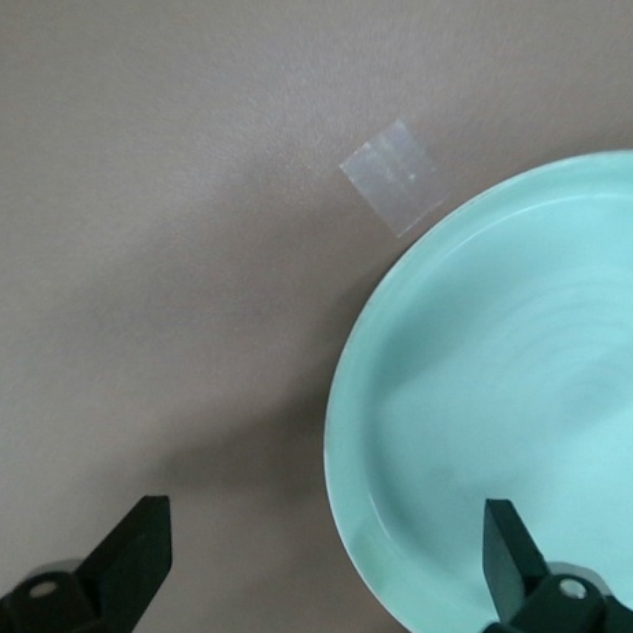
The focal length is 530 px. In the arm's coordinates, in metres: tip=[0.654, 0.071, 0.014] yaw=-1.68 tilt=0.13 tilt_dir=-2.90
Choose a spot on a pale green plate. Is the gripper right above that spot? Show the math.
Pale green plate: at (574, 352)
Where the gripper would land: (329, 484)
Offset right in the image ≈ 0.086 m
Offset up in the image ≈ 0.041 m
Image right, in the arm's axes = (cos(yaw), sin(yaw)) = (cos(-1.68), sin(-1.68)) = (-0.109, -0.994)
Image up, in the arm's axes = (-sin(yaw), cos(yaw)) = (0.994, -0.109)
Move = offset right * image right + offset up * image up = 0.086 * (-0.109, -0.994) + 0.041 * (0.994, -0.109) = (0.031, -0.090) m
New position = tip + move = (0.654, 0.071) + (0.031, -0.090) = (0.685, -0.019) m
Length of the move = sqrt(0.031^2 + (-0.090)^2) = 0.095 m
Lined up (within 0.02 m)? 0.095 >= 0.02, so no
